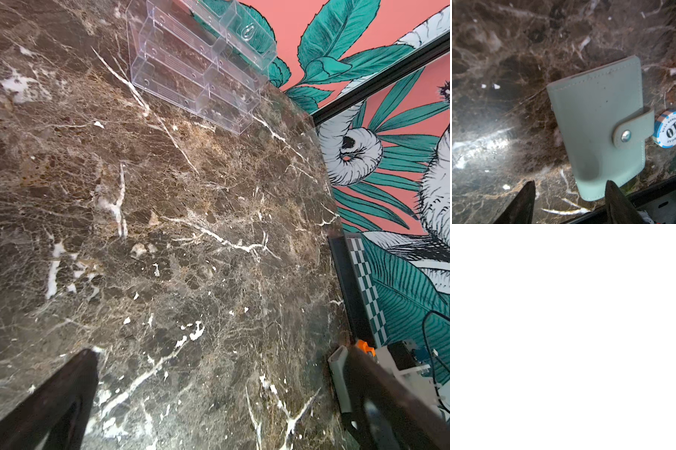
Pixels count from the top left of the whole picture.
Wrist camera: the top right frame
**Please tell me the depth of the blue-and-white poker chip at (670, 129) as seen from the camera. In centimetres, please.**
around 12.7 cm

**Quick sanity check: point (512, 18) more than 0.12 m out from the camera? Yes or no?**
no

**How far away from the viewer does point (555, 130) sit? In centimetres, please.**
around 10.8 cm

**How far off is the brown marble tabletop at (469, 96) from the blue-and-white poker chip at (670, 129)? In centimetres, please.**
around 18.3 cm

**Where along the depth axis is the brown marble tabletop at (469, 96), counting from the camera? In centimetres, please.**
around 8.9 cm

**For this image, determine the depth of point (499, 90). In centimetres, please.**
around 9.2 cm

